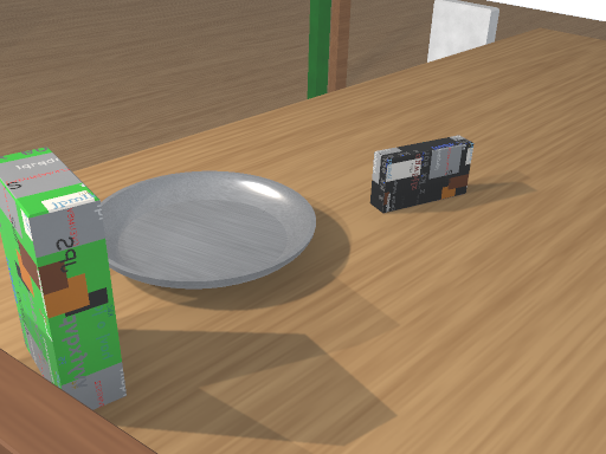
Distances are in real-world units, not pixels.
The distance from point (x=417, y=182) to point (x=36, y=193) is 27.7 cm.
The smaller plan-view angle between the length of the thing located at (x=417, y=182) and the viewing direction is 61°.
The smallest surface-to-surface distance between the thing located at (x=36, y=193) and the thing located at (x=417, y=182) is 21.5 cm.
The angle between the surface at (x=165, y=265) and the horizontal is 0°.
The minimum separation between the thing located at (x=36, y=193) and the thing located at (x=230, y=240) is 3.3 cm.
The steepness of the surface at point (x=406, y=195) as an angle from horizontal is 90°.
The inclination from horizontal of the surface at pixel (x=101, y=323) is 90°.
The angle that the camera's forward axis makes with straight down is 61°.
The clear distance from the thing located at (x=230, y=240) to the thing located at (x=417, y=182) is 5.5 cm.
